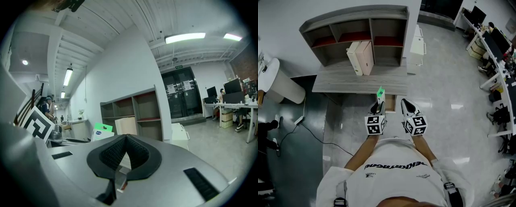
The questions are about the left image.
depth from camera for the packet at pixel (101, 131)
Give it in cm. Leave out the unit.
17.6
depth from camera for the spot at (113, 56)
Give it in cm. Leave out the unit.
100.9
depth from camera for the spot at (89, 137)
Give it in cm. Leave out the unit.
154.5
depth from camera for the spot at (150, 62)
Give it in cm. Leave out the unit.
66.8
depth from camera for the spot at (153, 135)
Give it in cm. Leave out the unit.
64.2
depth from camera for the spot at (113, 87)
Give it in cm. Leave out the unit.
97.8
